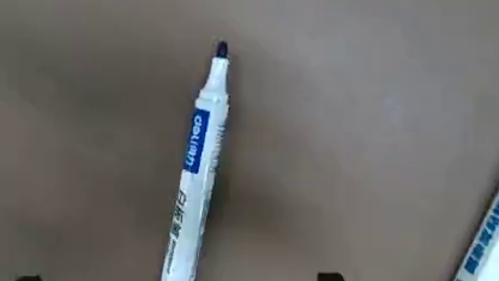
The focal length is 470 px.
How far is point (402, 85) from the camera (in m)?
0.203
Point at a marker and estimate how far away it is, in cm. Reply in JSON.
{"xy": [210, 113], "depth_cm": 19.9}
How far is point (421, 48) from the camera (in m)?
0.201
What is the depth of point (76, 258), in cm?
22.4
